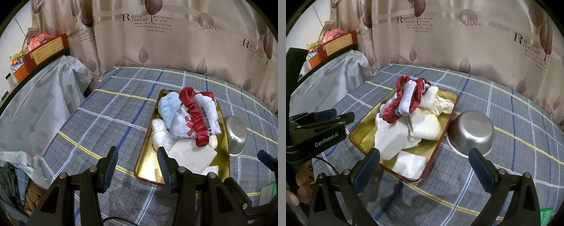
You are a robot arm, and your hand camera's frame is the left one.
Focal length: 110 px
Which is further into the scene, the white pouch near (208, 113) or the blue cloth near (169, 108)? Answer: blue cloth
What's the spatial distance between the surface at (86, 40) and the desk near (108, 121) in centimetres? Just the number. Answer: 42.6
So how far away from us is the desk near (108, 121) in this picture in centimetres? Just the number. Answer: 28.3
